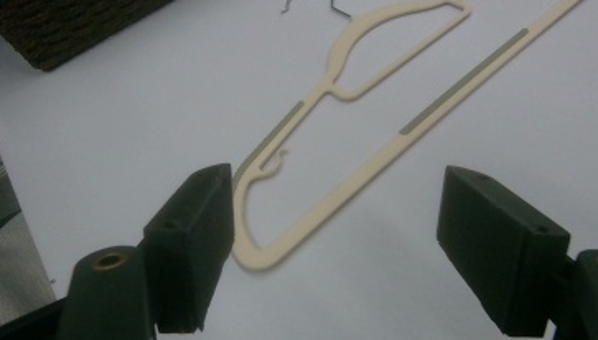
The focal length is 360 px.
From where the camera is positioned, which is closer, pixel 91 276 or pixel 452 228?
pixel 91 276

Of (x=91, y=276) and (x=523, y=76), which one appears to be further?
(x=523, y=76)

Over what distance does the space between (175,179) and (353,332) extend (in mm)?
158

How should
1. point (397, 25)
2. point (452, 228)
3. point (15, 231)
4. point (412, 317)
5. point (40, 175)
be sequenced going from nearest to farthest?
point (452, 228) → point (412, 317) → point (15, 231) → point (40, 175) → point (397, 25)

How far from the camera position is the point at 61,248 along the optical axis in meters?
0.241

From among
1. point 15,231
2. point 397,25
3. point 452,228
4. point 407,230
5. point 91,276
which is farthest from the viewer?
point 397,25

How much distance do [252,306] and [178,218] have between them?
14.7cm

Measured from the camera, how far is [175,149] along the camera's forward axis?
0.901ft

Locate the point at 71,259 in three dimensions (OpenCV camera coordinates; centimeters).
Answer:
(-14.8, 5.9, 23.5)

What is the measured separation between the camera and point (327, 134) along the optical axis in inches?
10.24

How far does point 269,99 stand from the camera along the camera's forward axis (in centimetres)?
28.8

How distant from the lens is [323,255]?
21.2 centimetres

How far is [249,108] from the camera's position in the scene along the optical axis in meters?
0.286

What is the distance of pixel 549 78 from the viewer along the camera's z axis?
0.258 m

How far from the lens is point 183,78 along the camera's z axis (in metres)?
0.319

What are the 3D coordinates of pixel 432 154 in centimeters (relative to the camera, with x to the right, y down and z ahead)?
(8.9, -1.0, 23.8)

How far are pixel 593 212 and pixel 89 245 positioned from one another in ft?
1.018

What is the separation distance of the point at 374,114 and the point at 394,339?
151 mm

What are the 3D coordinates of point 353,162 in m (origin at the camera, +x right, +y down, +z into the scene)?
(0.037, -0.005, 0.244)

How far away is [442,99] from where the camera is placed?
0.260 meters

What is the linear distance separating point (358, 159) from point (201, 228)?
182mm

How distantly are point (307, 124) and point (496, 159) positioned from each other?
13.1cm

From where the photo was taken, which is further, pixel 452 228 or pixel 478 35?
pixel 478 35
